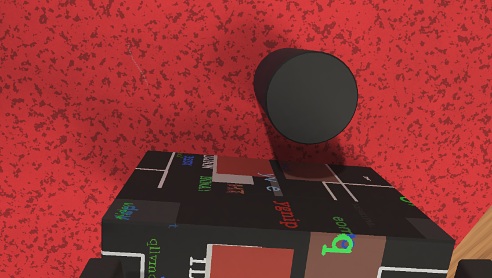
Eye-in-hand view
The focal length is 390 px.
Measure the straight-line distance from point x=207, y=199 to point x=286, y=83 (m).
roughly 0.049 m
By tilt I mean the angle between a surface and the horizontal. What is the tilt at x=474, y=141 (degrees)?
roughly 0 degrees
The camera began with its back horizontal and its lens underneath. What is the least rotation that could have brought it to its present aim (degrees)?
roughly 15 degrees
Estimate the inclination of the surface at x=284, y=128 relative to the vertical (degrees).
roughly 90 degrees
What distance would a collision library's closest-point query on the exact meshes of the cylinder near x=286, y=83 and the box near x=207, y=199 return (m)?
roughly 0.022 m
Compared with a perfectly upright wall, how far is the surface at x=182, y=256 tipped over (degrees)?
roughly 90 degrees
